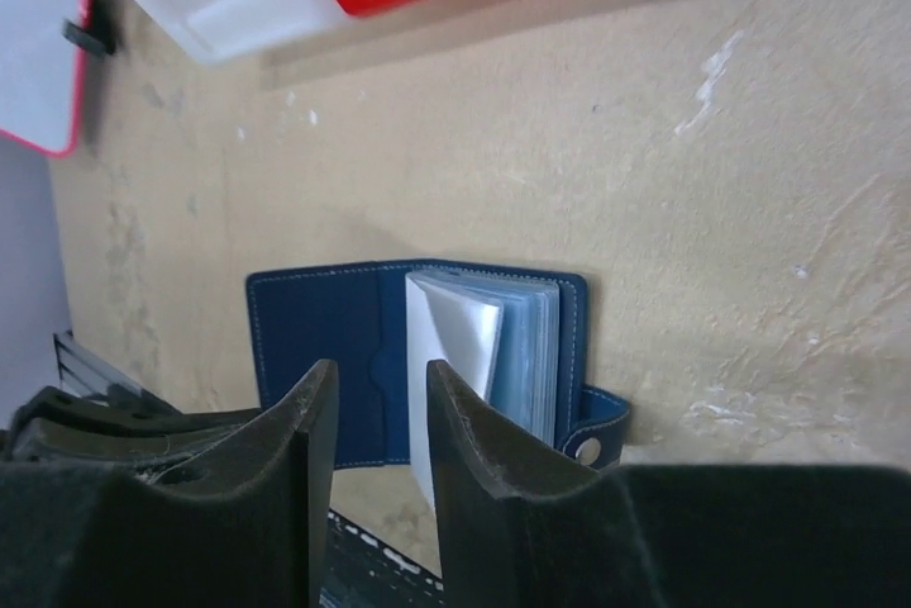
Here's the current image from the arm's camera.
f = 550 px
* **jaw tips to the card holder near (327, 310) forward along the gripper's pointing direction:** 72 millimeters.
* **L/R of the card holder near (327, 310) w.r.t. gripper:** Left.
